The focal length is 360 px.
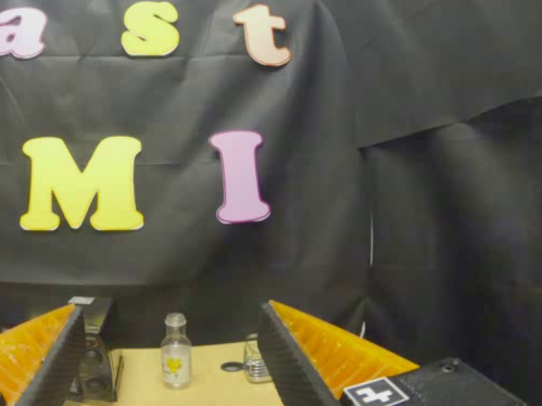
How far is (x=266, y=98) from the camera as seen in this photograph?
1102 mm

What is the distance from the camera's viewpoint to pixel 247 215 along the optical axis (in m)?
1.030

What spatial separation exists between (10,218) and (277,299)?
0.834m

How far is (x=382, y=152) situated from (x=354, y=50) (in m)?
0.458

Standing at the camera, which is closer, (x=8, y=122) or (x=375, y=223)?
(x=8, y=122)

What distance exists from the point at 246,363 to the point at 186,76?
93.6cm

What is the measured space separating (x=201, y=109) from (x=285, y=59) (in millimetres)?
396

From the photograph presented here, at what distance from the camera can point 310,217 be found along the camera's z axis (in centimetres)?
112.0

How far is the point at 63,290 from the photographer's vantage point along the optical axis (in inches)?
31.97

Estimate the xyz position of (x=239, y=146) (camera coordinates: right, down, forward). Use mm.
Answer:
(-92, -195, 1046)

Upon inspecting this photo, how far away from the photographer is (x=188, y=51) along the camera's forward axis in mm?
1029

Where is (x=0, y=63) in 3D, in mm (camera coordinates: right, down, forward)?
(-807, -494, 758)

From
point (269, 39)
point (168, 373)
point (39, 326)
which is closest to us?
point (39, 326)

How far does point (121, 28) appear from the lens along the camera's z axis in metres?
0.939

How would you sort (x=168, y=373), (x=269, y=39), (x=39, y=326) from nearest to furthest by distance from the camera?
(x=39, y=326), (x=168, y=373), (x=269, y=39)

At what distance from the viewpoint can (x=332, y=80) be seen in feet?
3.979

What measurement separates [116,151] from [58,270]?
0.426 meters

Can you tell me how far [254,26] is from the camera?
3.698 feet

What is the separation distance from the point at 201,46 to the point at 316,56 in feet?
1.444

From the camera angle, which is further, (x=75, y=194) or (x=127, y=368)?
(x=75, y=194)

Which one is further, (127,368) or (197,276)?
(197,276)

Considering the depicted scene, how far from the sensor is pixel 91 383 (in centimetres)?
47.8

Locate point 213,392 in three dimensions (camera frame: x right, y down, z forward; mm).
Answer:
(-83, 439, 613)
